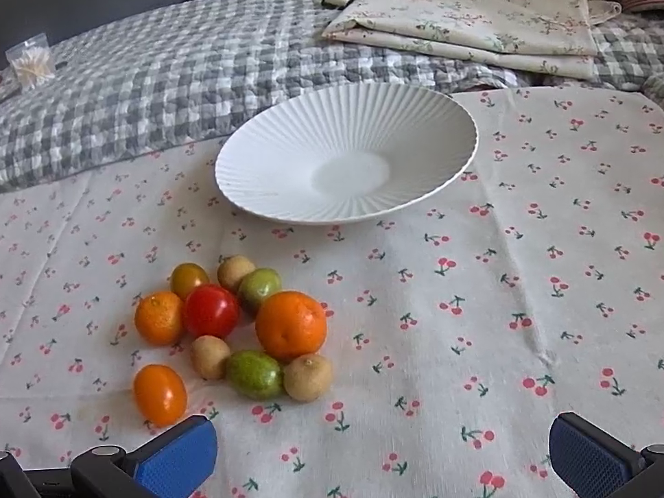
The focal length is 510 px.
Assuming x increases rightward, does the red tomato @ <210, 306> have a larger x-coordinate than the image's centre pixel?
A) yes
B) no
B
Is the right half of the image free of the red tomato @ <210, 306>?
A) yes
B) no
A
